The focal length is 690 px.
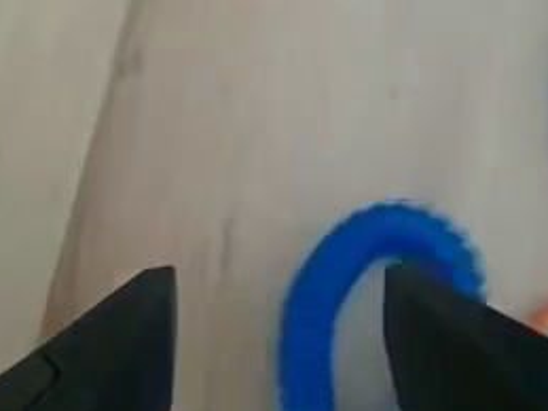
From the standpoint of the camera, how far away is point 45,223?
130mm

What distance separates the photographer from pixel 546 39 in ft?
0.514

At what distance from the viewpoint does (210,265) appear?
0.443 feet

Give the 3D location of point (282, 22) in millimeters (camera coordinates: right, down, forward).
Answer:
(2, -39, 145)

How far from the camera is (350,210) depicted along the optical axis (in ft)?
0.466

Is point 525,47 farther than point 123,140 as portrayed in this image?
Yes

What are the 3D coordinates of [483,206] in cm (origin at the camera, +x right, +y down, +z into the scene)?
(4.4, 0.0, 14.8)

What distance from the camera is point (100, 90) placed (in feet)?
0.446

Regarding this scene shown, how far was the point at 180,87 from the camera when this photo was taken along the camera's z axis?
139 mm

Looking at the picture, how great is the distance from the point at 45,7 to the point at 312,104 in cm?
5.9

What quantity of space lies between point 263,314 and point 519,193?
0.061m

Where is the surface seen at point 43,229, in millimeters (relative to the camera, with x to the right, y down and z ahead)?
(-45, 5, 130)

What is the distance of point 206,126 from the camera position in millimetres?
139

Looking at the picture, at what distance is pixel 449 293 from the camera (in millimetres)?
95

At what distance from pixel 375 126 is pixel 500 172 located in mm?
29

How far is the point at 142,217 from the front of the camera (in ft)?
0.439

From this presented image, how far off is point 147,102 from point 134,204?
0.83 inches

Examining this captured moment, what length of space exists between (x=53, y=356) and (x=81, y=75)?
3.03 inches

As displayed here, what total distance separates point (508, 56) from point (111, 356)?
0.384 ft

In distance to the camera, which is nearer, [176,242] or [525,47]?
[176,242]
